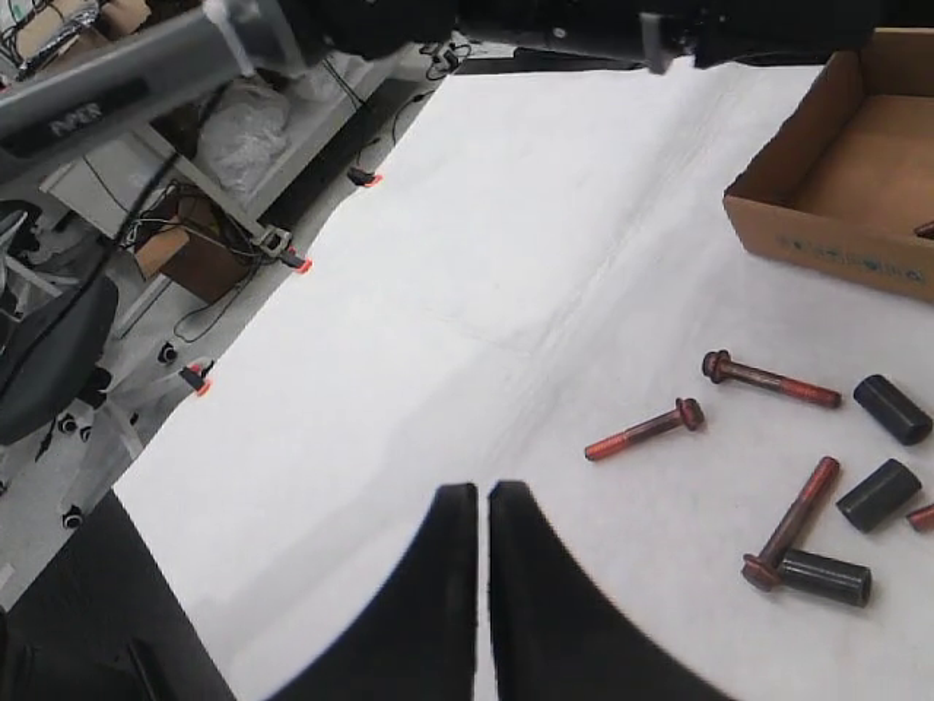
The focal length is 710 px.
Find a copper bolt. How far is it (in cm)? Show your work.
Pixel: (686, 415)
Edges: (590, 445), (701, 410)
Size in the image = sqrt((701 - 590)**2 + (445 - 410)**2) = 116 px
True size ~ 7.2 cm
Distance = focal length * true size / size in the image = 710 * 7.2 / 116 = 44.1 cm
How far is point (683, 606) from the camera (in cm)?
36.4
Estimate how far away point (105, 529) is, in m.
0.723
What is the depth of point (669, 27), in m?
0.310
